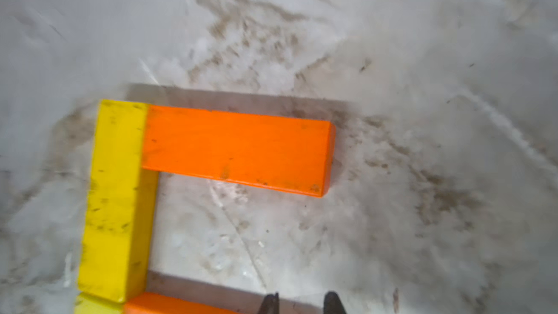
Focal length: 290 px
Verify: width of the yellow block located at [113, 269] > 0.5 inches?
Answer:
Yes.
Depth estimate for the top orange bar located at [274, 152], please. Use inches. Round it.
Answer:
5 inches.
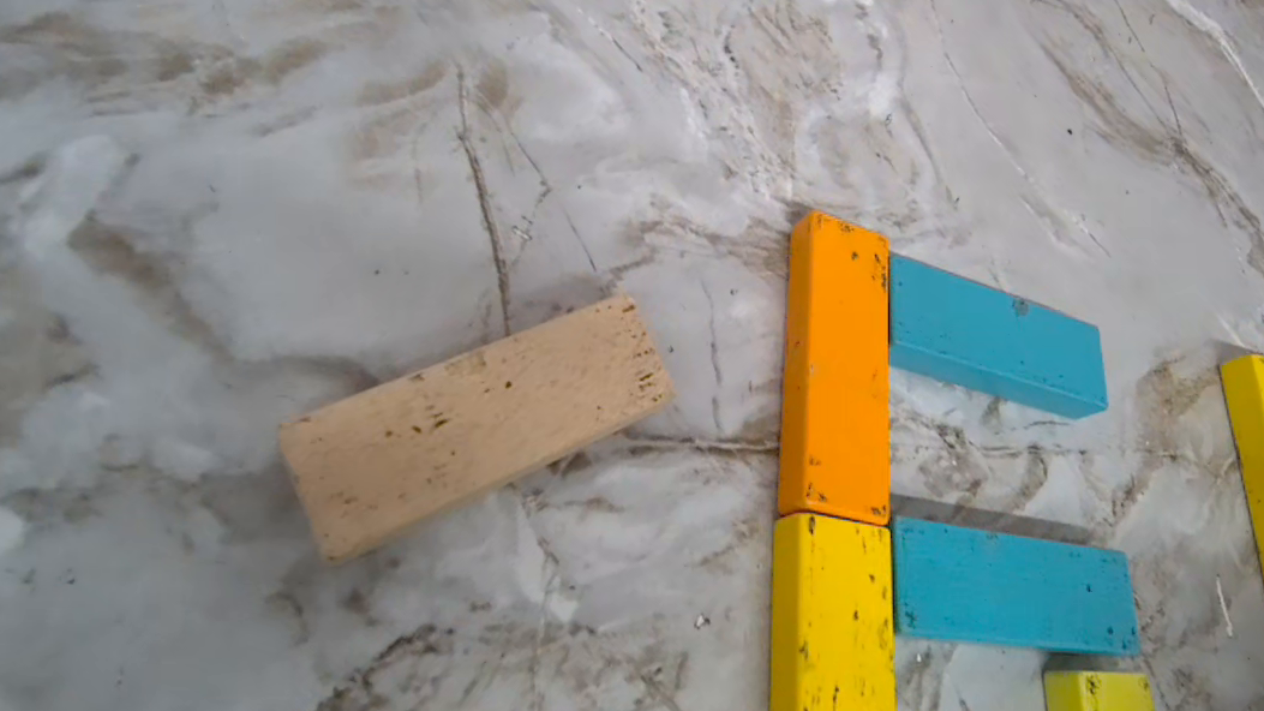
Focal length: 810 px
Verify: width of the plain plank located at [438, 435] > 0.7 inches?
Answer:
Yes.
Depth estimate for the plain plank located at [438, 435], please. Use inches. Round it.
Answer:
7 inches.
